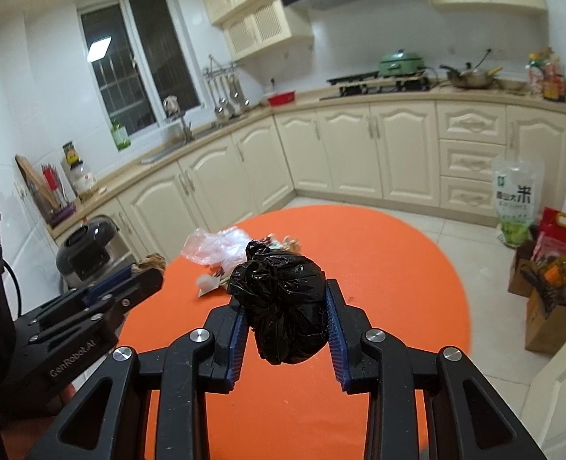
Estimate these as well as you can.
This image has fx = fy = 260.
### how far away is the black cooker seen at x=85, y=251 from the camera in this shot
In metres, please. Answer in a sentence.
Its depth is about 0.66 metres.

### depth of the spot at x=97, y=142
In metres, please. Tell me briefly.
Looks like 1.51 metres.

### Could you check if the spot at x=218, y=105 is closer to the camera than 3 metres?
yes

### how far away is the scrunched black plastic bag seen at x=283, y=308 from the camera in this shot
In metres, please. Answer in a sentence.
The depth is 0.11 metres.

